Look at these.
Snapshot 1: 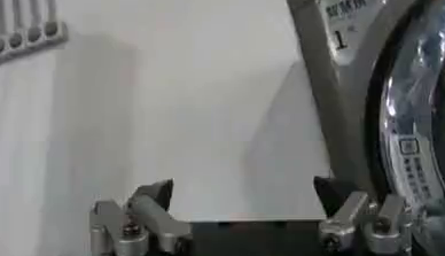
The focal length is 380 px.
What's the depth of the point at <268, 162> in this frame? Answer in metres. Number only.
1.43
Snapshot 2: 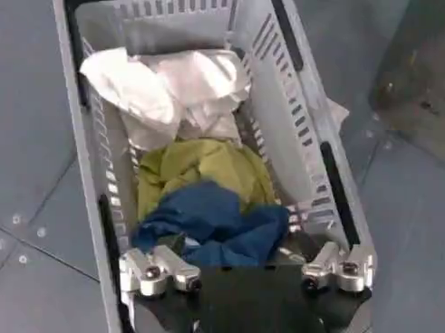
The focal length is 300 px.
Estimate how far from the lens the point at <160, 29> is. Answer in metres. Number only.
0.49
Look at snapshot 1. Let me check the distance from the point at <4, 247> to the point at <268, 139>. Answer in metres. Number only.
1.23
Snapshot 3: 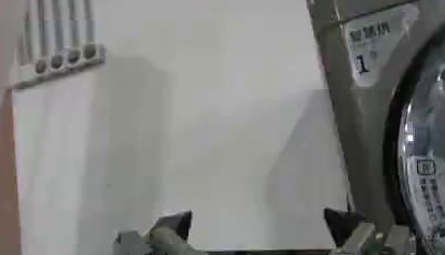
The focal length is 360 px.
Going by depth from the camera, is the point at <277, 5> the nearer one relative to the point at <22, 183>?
Yes.
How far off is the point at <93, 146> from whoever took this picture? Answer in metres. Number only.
1.69
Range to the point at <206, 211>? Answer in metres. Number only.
1.49
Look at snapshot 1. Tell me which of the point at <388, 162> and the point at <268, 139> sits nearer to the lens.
point at <388, 162>
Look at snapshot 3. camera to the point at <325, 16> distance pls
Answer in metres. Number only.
0.63
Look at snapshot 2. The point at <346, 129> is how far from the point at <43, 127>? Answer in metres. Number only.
0.59
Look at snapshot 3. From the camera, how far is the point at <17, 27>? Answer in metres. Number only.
1.41
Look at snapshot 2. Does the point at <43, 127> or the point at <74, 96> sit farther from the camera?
point at <43, 127>
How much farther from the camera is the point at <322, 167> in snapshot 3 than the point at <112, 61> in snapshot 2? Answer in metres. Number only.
0.96
